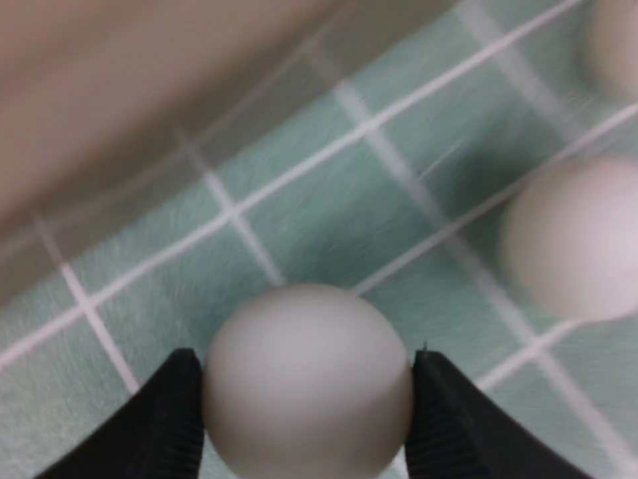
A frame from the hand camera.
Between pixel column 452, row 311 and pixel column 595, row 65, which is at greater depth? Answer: pixel column 595, row 65
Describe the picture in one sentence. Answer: A black gripper is at a pale, rounded object above a green surface with white grid lines, with more pale rounded objects on the right and a blurry tan shape at the top left.
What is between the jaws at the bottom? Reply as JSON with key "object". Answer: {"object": "pale, rounded ball-like object"}
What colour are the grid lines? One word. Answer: White
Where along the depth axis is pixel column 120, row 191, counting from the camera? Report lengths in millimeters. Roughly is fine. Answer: about 164 mm
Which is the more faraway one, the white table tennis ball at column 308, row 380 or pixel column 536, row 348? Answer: pixel column 536, row 348
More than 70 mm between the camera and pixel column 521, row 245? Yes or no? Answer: yes
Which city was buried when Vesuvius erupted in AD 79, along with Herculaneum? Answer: Pompeii was buried by the eruption.
